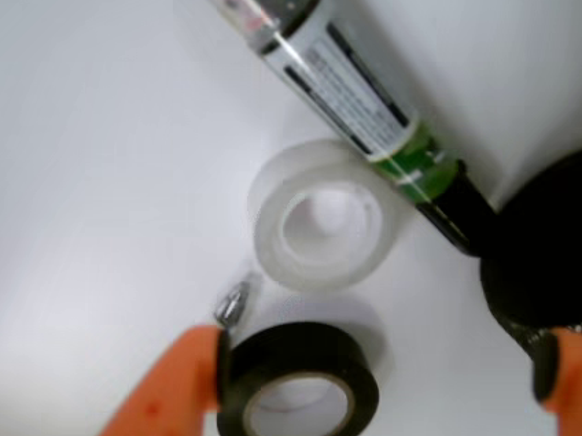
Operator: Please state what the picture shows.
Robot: The picture shows two rolls of tape, a labelled cylindrical item, a small metallic piece and a dark rounded object on a white surface, with orange gripper fingers at the edges.
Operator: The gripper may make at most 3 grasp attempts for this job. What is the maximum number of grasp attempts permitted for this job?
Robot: 3 grasp attempts.
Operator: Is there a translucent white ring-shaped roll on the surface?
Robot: Yes, a translucent white roll is lying on the surface.
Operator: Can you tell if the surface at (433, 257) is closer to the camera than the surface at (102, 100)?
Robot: No
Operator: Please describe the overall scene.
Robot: Several small items rest on a white surface, including a translucent white roll, a black roll of tape, a small metallic tip and a cylindrical item with a white label and a green band. A dark, rounded object is partly visible at the right. Orange gripper fingers with dark tips extend into view from the lower left and lower right.
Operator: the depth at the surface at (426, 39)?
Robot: 13.9cm
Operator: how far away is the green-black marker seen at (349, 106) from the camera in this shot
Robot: 12.1cm
